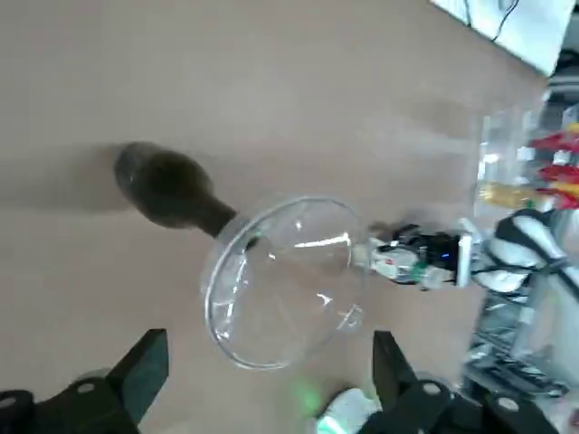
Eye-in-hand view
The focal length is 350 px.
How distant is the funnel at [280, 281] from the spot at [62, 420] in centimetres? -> approx. 13.8 cm
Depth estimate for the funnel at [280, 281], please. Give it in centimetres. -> approx. 21.5 cm
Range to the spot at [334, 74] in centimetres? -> approx. 63.5 cm
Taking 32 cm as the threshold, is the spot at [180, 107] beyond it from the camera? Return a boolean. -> true
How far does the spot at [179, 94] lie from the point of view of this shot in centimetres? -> approx. 49.4 cm
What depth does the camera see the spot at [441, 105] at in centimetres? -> approx. 83.7 cm
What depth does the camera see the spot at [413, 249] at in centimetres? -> approx. 72.6 cm
